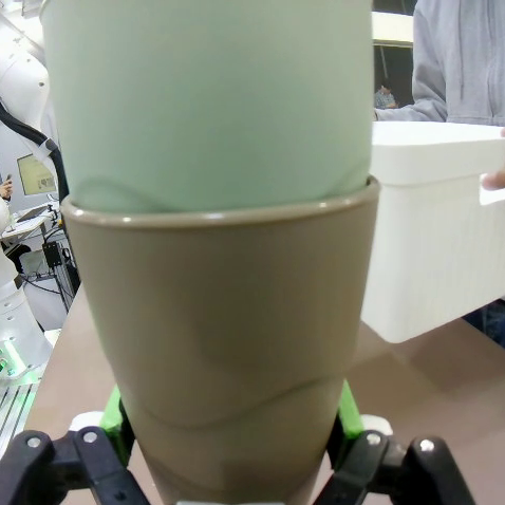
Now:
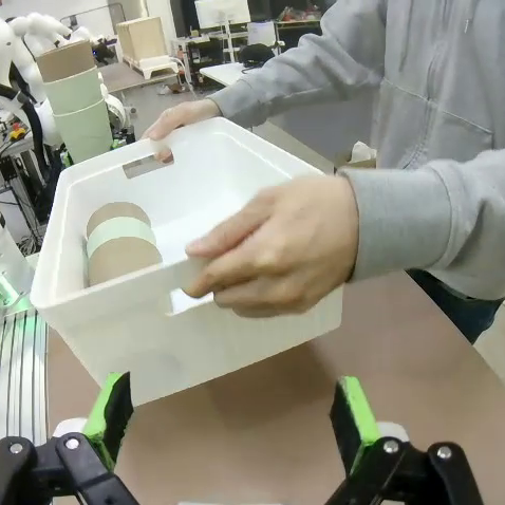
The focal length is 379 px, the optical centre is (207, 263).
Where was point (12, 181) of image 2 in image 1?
[56, 268]
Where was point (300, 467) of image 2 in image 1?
out of view
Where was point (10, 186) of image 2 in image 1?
[54, 274]
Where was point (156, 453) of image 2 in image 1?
out of view
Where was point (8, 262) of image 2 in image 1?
[19, 328]
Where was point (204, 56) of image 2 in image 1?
hidden
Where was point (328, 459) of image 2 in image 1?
out of view
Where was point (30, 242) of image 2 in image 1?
hidden
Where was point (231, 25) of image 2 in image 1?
hidden
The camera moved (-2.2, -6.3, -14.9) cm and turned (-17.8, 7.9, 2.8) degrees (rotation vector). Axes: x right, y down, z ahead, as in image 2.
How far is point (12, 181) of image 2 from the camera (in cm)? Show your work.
In image 1: (56, 268)
Lens distortion: too large to triangulate
Depth ≈ 232.7 cm
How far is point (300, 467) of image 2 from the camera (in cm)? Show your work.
In image 1: out of view, so can't triangulate
Depth ≈ 38.2 cm
